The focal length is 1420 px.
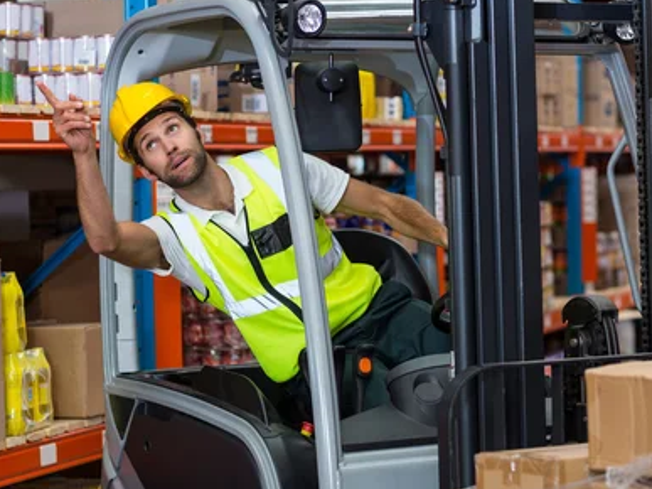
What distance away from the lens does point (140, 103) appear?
13.1 feet

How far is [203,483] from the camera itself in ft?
11.7

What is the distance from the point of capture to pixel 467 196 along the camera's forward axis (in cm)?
319

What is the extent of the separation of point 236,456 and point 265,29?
39.6 inches

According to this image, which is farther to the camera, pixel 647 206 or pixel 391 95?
pixel 391 95

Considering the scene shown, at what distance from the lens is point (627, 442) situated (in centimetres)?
260

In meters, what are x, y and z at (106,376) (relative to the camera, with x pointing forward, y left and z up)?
(4.11, 0.63, -0.38)

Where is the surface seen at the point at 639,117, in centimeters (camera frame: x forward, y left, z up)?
(338, -75, 31)

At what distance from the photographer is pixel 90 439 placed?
16.9ft

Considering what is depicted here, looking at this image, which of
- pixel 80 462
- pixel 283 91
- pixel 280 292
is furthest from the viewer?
pixel 80 462

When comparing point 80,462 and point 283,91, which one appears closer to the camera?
point 283,91

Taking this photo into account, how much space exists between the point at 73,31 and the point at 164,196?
738 millimetres

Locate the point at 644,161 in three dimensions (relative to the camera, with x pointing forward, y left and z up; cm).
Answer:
(336, -76, 20)

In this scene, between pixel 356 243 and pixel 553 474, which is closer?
pixel 553 474

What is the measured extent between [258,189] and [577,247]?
193 inches

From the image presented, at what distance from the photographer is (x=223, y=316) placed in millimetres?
6235

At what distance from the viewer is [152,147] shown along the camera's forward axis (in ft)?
13.6

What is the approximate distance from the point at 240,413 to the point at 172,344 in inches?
84.9

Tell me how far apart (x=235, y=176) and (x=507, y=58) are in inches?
48.1

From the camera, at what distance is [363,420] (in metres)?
3.39

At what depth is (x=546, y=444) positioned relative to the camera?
3.22 metres

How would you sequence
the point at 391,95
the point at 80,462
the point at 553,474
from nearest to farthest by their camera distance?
the point at 553,474
the point at 80,462
the point at 391,95

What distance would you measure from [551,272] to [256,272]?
483 centimetres
